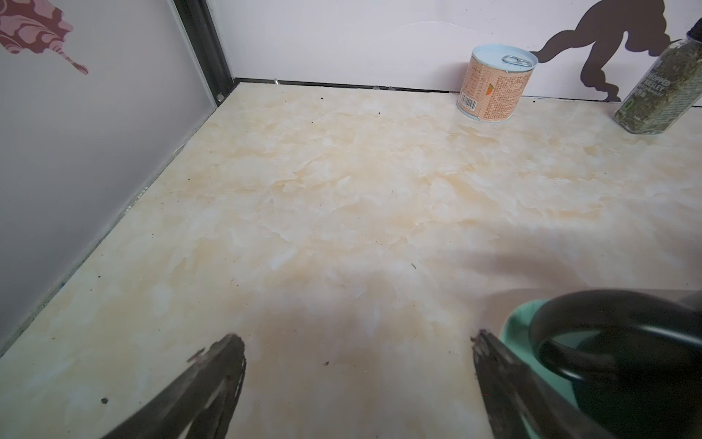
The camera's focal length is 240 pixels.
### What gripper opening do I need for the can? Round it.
7 cm

